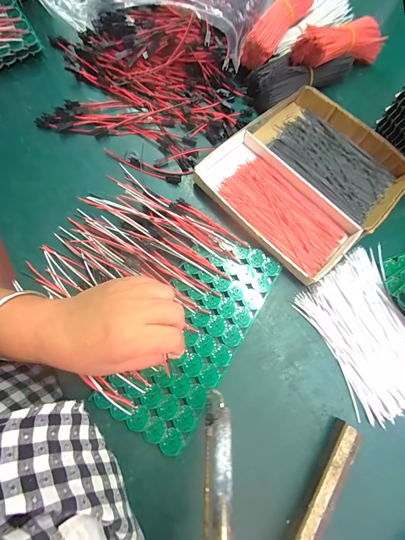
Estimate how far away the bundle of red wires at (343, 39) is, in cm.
35.8
